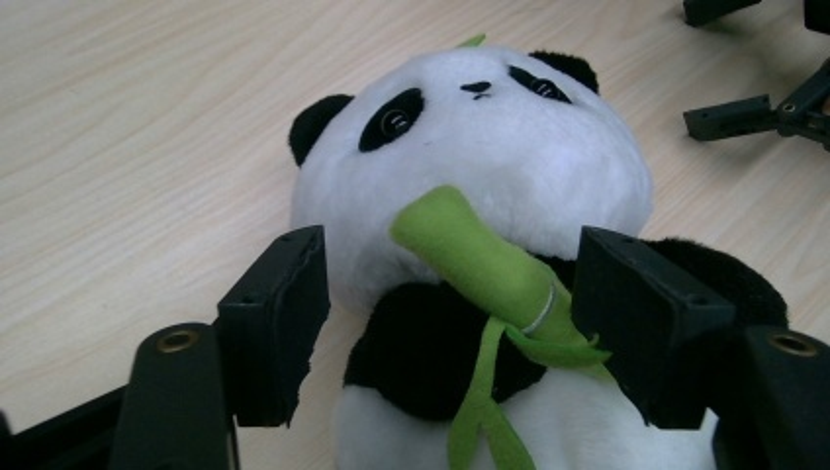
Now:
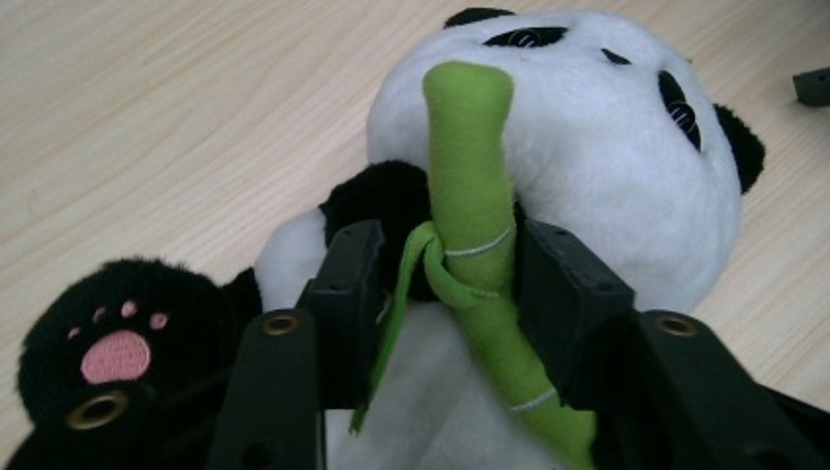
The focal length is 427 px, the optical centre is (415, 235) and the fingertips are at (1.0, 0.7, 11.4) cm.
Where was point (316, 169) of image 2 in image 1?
[249, 170]
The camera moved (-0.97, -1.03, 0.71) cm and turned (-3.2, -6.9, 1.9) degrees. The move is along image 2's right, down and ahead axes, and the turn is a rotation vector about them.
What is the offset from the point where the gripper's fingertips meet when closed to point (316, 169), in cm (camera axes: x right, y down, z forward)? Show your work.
Same point in image 1: (249, 170)
Lens distortion: small
Corrected for the turn = (249, 170) rotated by (3.2, 6.9, -1.9) degrees = (302, 153)
Parallax in y = 153 − 169 = -16 px
Pixels from centre = 153 − 235 = -82 px
Depth = (focal length × move down − pixels from centre × move ahead) ÷ parallax = (427 × (-1.03) − (-82) × 0.71) ÷ (-16) = (-439.81 − (-58.22)) ÷ (-16) = -381.59 ÷ (-16) = 23.8 cm
Right of the camera = (x − centre x) × depth ÷ focal length = (316 − 415) × 23.8 ÷ 427 = -5.5 cm
Down from the camera = (y − centre y) × depth ÷ focal length = (169 − 235) × 23.8 ÷ 427 = -3.7 cm
Offset = (right, down, depth) − fingertips = (-5.5, -3.7, 23.8) − (1.0, 0.7, 11.4) = (-6.5, -4.4, 12.4) cm
Would closing now pinch that exact spot? no
